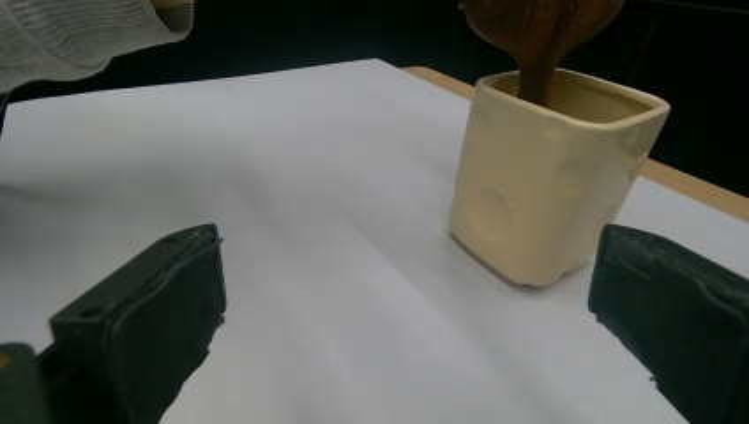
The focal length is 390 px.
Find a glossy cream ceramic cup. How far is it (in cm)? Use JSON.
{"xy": [552, 159], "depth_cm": 18.4}
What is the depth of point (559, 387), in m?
0.184
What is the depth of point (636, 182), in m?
0.357
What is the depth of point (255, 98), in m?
0.477
